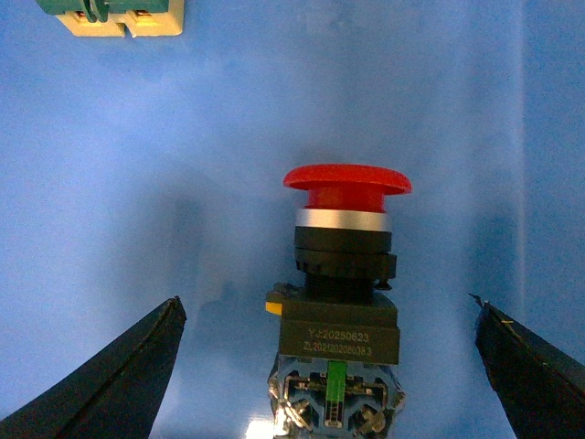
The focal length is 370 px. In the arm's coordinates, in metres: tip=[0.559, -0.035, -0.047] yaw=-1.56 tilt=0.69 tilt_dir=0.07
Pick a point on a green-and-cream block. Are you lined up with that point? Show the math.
Green-and-cream block: at (114, 14)
Where the gripper would land if lowered straight down: (324, 301)
Error right in the picture ~ -0.073 m
Error up in the picture ~ 0.098 m
Picture right, in the arm's axes = (cos(yaw), sin(yaw)) = (cos(-1.56), sin(-1.56)) = (0.011, -1.000)
Picture up, in the arm's axes = (-sin(yaw), cos(yaw)) = (1.000, 0.011)
Move = error right * picture right + error up * picture up = -0.073 * (0.011, -1.000) + 0.098 * (1.000, 0.011) = (0.097, 0.074) m
Goal = tip + move = (0.559, -0.035) + (0.097, 0.074) = (0.656, 0.039) m
Length of the move = sqrt(0.097**2 + 0.074**2) = 0.122 m
Lined up (within 0.02 m)? 0.122 >= 0.02, so no
